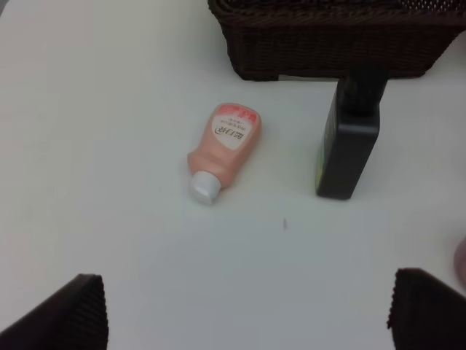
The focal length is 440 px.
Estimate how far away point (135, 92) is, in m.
0.51
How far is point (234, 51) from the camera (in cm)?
49.5
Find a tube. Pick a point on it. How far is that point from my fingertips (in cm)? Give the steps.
Where the fingertips would meet: pixel (248, 286), depth ≈ 12.4 cm
Tube: pixel (224, 149), depth ≈ 42.7 cm
Ahead = object depth - fingertip depth = 42.7 - 12.4 = 30.3 cm
Right of the fingertips ≈ -1.5 cm
Down from the fingertips ≈ -5.8 cm
Total distance = sqrt(ahead^2 + right^2 + down^2) = sqrt(30.3^2 + (-1.5)^2 + (-5.8)^2) = 30.9 cm
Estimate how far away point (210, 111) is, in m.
0.50
